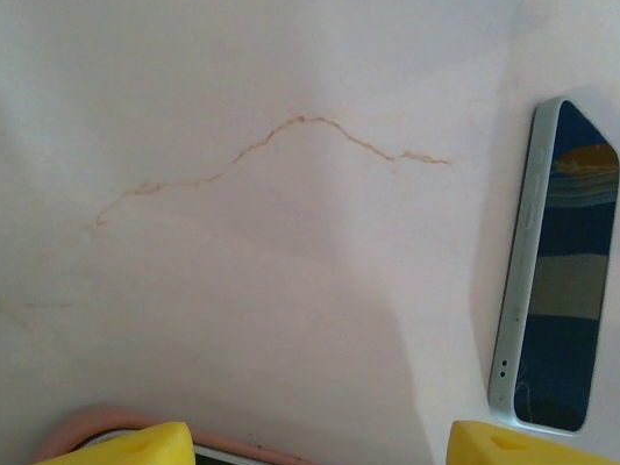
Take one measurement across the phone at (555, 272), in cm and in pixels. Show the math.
True size ~ 14.6 cm
Endpoints: (534, 425), (579, 110)
Size in the image = sqrt((579 - 534)**2 + (425 - 110)**2) = 318 px
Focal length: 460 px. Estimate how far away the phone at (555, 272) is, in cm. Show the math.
Distance from the camera = focal length * true size / size in the image = 460 * 14.6 / 318 = 21.1 cm
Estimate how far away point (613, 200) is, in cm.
23.7
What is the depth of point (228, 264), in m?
0.12
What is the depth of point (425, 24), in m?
0.17
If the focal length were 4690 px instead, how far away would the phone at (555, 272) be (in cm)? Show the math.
Distance from the camera = focal length * true size / size in the image = 4690 * 14.6 / 318 = 215.3 cm
